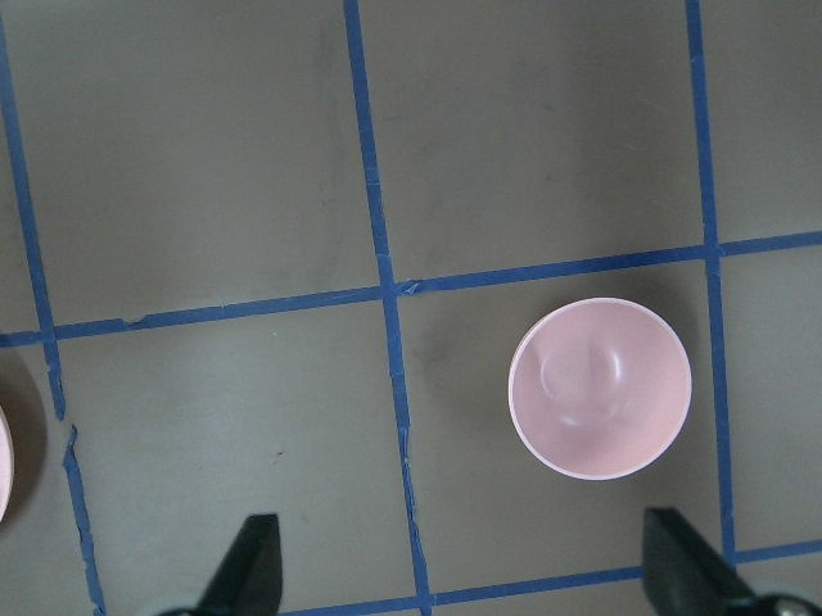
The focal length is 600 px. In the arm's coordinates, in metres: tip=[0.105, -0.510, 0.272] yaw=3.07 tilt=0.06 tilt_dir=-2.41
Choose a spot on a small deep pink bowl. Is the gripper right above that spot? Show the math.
Small deep pink bowl: at (600, 389)
Spot straight below the gripper: (418, 367)
Gap right in the picture ≈ 0.133 m
Gap up in the picture ≈ -0.020 m
Picture right, in the arm's axes = (cos(yaw), sin(yaw)) = (cos(3.07), sin(3.07)) = (-0.997, 0.072)
Picture up, in the arm's axes = (-sin(yaw), cos(yaw)) = (-0.072, -0.997)
Move = gap right × picture right + gap up × picture up = 0.133 × (-0.997, 0.072) + (-0.020) × (-0.072, -0.997) = (-0.131, 0.030) m
Target = tip + move = (0.105, -0.510) + (-0.131, 0.030) = (-0.026, -0.480) m
Length of the move = √((-0.131)² + 0.030²) = 0.134 m
Lined up (within 0.02 m)? 0.134 ≥ 0.02, so no
